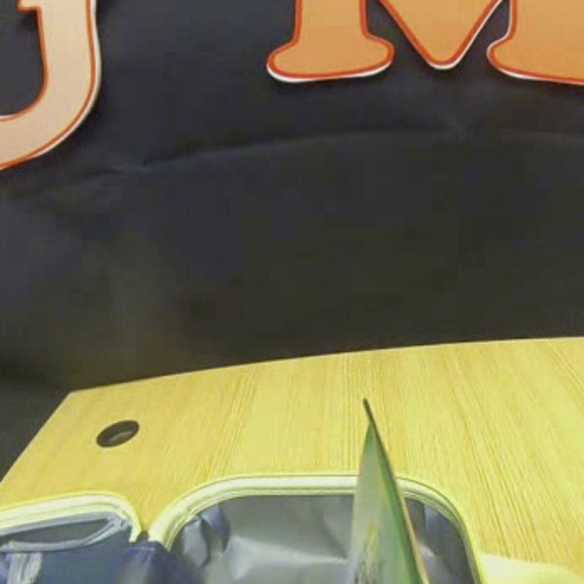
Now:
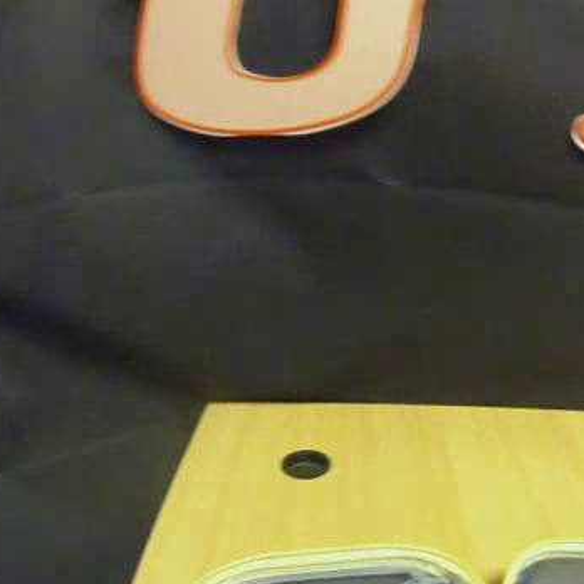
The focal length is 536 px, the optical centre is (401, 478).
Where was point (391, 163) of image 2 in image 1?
[123, 151]
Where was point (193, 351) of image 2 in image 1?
[39, 349]
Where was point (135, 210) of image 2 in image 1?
out of view
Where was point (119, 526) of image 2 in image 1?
hidden
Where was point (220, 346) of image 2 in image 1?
[56, 341]
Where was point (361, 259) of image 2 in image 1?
[137, 238]
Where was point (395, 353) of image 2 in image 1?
[195, 318]
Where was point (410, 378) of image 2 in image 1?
[217, 339]
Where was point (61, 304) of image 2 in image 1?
out of view
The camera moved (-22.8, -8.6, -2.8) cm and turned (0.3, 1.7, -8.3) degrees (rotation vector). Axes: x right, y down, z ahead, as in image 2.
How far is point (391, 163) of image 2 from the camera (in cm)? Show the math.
Match in image 1: (123, 151)
Lens distortion: too large to triangulate
Estimated depth ≈ 44.7 cm
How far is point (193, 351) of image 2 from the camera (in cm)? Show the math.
Match in image 1: (39, 349)
Lens distortion: too large to triangulate
Estimated depth ≈ 58.9 cm
